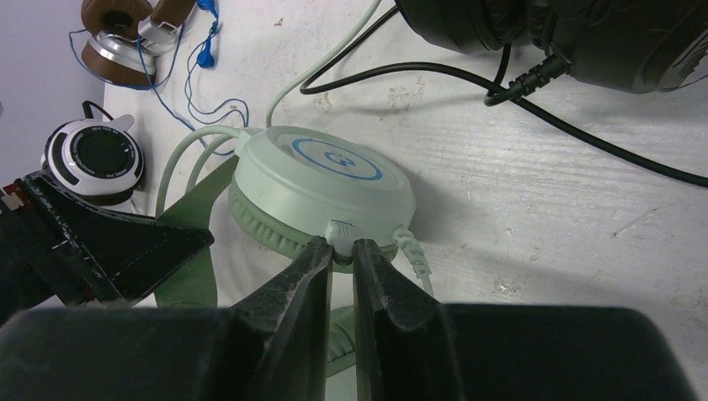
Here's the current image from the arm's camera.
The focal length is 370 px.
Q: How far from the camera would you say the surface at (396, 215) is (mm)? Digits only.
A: 190
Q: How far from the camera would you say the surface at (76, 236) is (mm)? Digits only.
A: 224
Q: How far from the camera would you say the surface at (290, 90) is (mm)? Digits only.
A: 300
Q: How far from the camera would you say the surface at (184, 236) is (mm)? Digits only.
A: 269
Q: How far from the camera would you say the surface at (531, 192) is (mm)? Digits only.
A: 186
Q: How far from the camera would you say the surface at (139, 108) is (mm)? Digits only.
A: 504
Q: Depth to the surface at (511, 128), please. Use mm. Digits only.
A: 193
